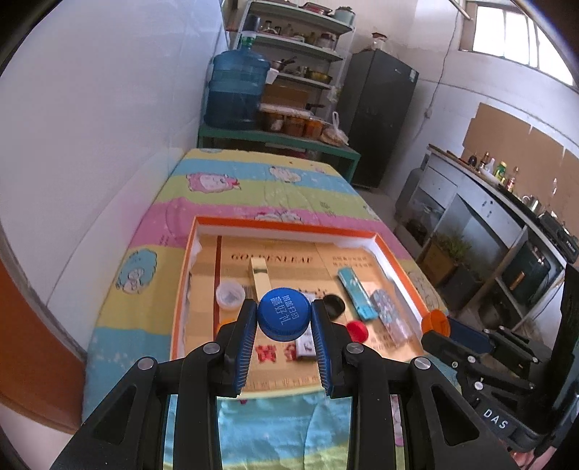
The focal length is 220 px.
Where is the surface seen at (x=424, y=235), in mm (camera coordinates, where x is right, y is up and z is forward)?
(996, 96, 1377)

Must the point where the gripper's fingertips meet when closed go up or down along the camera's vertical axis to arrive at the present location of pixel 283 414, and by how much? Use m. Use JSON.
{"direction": "down", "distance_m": 0.110}

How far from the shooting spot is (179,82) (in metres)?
0.369

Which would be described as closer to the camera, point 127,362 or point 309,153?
point 127,362

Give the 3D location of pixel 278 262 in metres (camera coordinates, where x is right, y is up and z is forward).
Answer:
(-0.010, -0.019, 0.302)

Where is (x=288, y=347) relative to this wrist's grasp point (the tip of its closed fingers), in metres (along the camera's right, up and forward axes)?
(0.004, -0.066, 0.079)

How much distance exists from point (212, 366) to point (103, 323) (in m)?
0.192

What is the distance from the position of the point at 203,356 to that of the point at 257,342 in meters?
0.143

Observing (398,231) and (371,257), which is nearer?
(371,257)

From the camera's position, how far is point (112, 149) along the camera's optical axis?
0.593 ft

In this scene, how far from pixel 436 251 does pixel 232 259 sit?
1.357m

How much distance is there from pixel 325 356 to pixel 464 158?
2.054 metres

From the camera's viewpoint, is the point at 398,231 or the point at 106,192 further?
the point at 398,231

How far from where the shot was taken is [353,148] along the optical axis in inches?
75.73

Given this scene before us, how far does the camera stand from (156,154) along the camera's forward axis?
35.3cm

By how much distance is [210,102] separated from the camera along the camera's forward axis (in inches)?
31.95

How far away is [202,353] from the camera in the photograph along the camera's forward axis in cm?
7.4

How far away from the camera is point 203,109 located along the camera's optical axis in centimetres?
80.7

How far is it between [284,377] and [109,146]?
0.308 metres

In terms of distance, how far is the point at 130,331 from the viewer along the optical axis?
172mm

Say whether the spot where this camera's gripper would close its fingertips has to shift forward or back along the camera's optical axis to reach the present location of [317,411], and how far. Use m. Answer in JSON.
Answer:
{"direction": "forward", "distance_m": 0.032}

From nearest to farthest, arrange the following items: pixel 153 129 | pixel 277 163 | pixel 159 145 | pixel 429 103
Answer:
pixel 153 129 < pixel 159 145 < pixel 277 163 < pixel 429 103

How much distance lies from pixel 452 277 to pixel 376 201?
1.159 meters

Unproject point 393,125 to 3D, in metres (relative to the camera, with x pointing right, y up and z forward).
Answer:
(1.085, 1.231, 1.801)

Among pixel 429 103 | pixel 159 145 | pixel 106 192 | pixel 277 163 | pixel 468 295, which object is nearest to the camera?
pixel 106 192

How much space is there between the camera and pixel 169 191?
0.392 m

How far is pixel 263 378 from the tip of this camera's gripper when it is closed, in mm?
100
